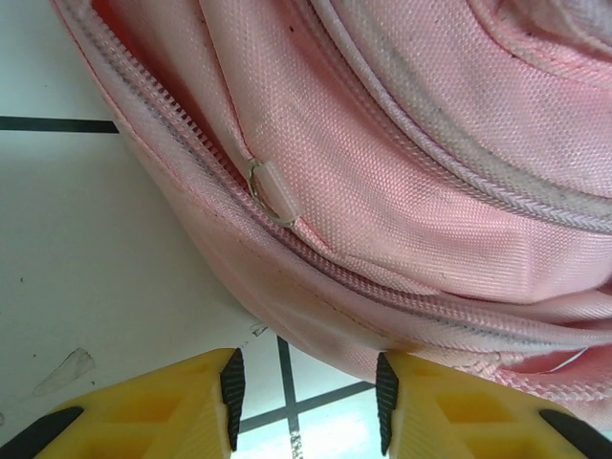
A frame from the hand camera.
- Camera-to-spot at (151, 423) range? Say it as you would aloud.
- Sixty millimetres
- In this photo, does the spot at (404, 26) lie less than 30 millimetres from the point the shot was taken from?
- No
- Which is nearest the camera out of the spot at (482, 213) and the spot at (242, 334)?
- The spot at (482, 213)
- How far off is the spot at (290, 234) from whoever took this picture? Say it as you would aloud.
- Eighty-seven millimetres
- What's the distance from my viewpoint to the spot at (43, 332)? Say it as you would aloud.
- One hundred two millimetres
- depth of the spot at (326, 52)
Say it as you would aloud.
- Seventy-three millimetres
